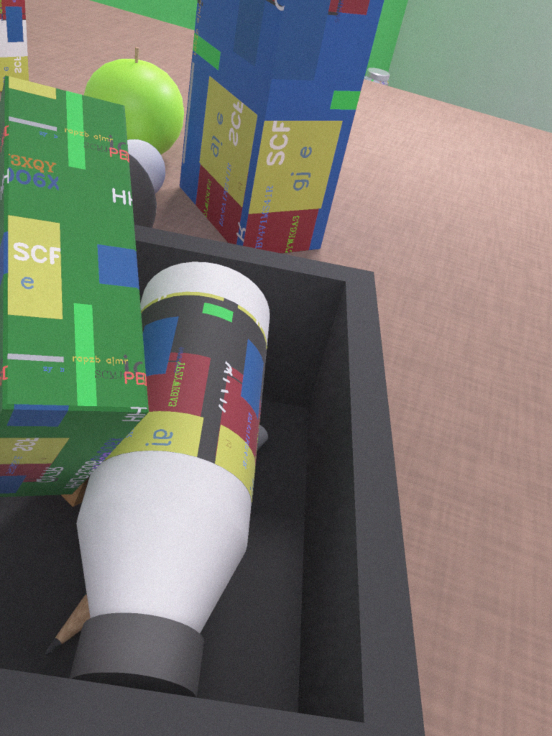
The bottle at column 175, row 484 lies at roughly 16.4 centimetres from the camera.
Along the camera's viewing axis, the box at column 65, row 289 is 14.2 centimetres out.
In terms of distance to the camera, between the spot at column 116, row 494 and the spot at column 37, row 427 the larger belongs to the spot at column 116, row 494.
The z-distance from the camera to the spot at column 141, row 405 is 13.9 centimetres.
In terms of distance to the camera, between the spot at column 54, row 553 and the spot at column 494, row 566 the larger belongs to the spot at column 494, row 566.
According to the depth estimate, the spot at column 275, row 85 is 35.6 centimetres from the camera.
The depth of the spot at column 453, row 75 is 322.9 centimetres.
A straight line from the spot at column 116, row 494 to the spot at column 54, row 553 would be 8.3 centimetres long.
